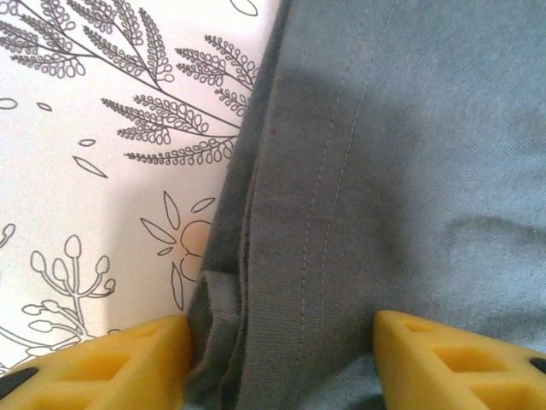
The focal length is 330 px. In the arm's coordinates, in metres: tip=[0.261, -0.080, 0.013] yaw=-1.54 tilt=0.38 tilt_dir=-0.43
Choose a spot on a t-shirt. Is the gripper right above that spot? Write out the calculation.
T-shirt: pixel (409, 154)
Spot straight below the gripper: (282, 327)
Gap right in the image ≈ 0.039 m
Gap up in the image ≈ 0.048 m
Image right, in the arm's axes = (cos(yaw), sin(yaw)) = (cos(-1.54), sin(-1.54)) = (0.031, -1.000)
Image up, in the arm's axes = (-sin(yaw), cos(yaw)) = (1.000, 0.031)
Move = gap right × image right + gap up × image up = 0.039 × (0.031, -1.000) + 0.048 × (1.000, 0.031) = (0.049, -0.038) m
Goal = tip + move = (0.261, -0.080) + (0.049, -0.038) = (0.310, -0.118) m
Length of the move = √(0.049² + (-0.038)²) = 0.062 m
Lined up (within 0.02 m)? 0.062 ≥ 0.02, so no
